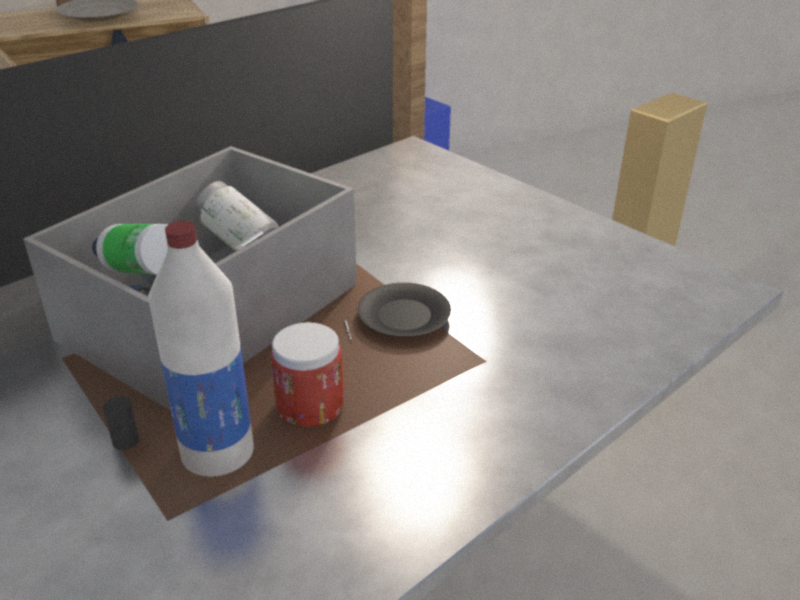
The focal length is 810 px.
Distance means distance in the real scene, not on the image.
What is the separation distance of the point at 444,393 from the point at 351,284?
0.291 meters

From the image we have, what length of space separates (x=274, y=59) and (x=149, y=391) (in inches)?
30.55

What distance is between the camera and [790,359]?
2.595 meters

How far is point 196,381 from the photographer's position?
0.879 meters

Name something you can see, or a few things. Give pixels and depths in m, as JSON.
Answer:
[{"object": "plate", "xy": [404, 309], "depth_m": 1.241}]

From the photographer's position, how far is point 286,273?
1.148m

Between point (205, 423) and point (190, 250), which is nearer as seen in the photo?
point (190, 250)

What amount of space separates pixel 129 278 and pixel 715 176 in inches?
123.16

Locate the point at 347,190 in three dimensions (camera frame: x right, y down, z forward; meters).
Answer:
(-0.078, -0.163, 1.207)

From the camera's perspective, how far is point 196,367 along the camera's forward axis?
34.19 inches

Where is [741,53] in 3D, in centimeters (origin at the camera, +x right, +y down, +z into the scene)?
(182.3, -131.6, 433.1)

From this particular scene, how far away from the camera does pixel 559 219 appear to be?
4.890 feet

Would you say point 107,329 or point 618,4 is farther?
point 618,4

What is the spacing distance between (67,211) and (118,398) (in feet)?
1.819

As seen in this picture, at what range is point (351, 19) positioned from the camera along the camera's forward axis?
1657 millimetres

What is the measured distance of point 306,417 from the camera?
101.6 centimetres

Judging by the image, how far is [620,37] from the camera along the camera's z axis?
155.66 inches

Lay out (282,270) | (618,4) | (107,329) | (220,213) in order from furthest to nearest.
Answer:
(618,4) > (220,213) > (282,270) > (107,329)
